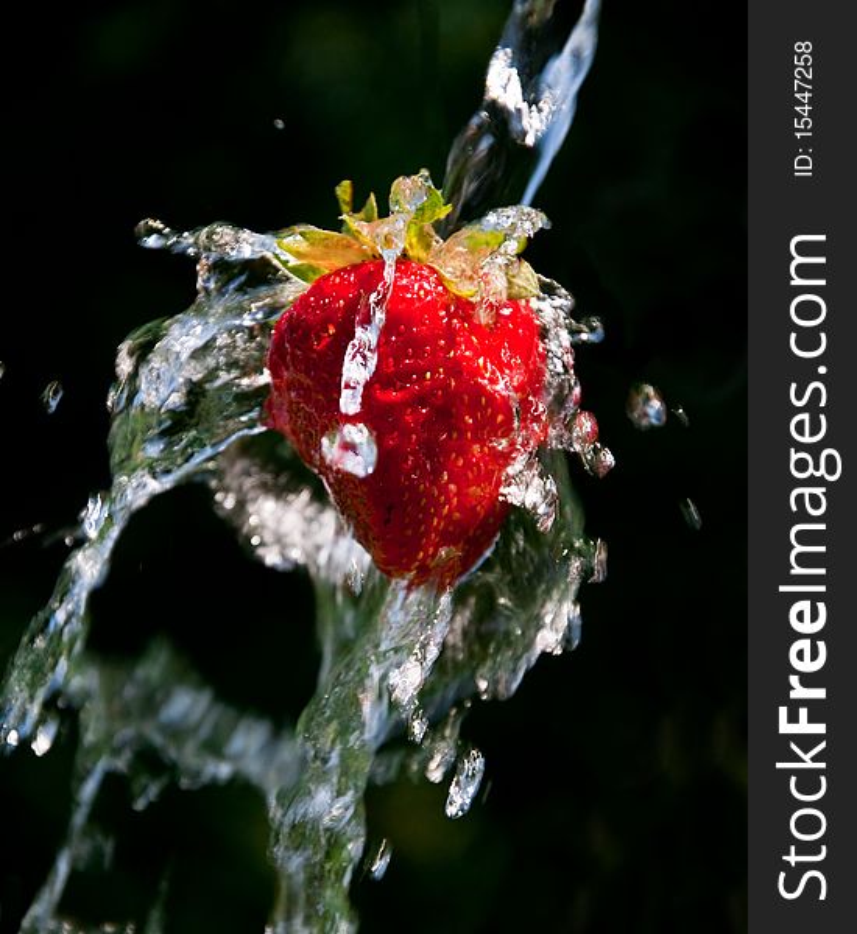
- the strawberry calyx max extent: 3.0 cm.
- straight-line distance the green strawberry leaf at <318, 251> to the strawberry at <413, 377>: 2.2 cm.
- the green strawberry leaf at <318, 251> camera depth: 27.7 cm.
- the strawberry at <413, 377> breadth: 3.2 cm.
